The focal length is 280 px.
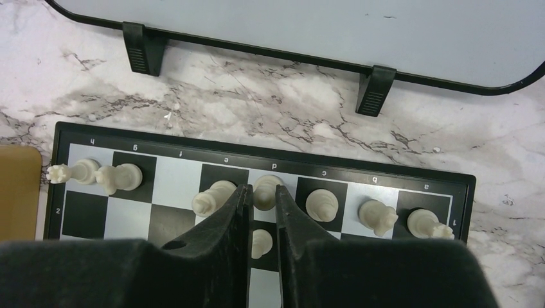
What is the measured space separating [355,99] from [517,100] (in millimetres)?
106

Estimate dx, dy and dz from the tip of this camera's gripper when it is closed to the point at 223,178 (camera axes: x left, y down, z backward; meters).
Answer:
(0.028, -0.004, -0.033)

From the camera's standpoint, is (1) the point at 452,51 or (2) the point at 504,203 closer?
(1) the point at 452,51

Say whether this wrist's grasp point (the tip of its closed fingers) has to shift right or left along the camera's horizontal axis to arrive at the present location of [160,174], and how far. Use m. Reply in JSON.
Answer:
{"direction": "left", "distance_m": 0.071}

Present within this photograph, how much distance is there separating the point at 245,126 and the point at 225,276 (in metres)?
0.142

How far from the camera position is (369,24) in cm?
14.5

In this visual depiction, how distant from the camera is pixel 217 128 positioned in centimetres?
20.0

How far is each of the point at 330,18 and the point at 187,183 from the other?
0.431 feet

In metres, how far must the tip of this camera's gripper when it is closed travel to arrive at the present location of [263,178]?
0.029

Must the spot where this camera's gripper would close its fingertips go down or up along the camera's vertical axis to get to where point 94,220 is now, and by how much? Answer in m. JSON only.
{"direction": "down", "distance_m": 0.026}

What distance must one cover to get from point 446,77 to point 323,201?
0.101 m

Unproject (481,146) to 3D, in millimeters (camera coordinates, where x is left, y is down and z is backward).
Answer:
(-139, -6, -185)

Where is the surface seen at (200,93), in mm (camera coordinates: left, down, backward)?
(53, -45, -201)

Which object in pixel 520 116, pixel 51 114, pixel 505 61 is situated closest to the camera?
pixel 505 61

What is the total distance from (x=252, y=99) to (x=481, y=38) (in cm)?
13.5

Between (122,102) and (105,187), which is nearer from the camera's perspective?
(105,187)

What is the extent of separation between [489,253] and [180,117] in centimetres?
23.3

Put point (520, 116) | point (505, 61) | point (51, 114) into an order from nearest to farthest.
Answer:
1. point (505, 61)
2. point (520, 116)
3. point (51, 114)

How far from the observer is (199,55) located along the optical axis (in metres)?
0.201

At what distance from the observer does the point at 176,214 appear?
186 mm

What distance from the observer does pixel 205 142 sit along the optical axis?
18.5 centimetres

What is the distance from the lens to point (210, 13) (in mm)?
160

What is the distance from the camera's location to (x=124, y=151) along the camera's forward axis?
0.189 metres

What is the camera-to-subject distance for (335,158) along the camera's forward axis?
0.178 meters

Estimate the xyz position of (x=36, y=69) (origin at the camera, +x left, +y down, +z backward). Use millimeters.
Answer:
(183, -66, -212)

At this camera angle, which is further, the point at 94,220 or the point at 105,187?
the point at 94,220

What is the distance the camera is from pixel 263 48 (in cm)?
17.0
